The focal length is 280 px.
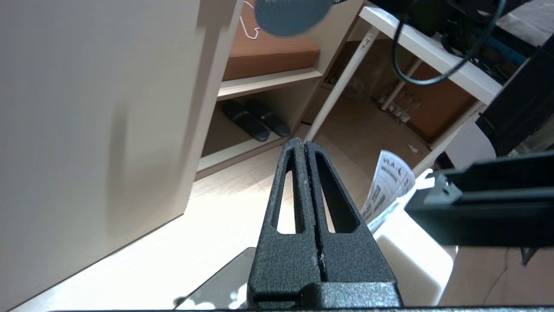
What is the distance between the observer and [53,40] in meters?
0.350

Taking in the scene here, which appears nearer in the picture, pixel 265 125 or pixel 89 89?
pixel 89 89

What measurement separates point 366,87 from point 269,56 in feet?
4.380

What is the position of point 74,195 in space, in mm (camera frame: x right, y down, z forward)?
(-404, 64, 556)

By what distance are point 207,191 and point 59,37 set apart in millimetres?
807

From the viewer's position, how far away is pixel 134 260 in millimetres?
850

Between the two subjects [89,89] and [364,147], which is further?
[364,147]

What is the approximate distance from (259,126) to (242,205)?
394 millimetres

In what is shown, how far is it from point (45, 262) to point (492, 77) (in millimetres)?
1479

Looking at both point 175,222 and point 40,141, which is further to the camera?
point 175,222

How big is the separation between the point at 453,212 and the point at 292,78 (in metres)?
0.932

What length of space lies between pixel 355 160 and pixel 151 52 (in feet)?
4.353

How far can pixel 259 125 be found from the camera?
1.328 meters

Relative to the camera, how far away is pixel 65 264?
69.6cm

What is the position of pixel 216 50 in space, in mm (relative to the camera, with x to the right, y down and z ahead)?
(-122, -222, 559)

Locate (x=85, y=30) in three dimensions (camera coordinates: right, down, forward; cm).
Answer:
(-25.5, -17.5, 36.9)

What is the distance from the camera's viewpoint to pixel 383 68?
1.981 metres

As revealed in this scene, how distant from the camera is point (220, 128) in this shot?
4.141 feet

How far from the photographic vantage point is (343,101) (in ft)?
6.370

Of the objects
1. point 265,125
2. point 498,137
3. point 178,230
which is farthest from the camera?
point 265,125

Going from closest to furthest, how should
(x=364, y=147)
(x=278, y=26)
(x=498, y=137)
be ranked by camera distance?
(x=278, y=26) → (x=498, y=137) → (x=364, y=147)

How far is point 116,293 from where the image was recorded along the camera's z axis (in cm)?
78.2

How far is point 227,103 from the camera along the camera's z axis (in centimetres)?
133.7
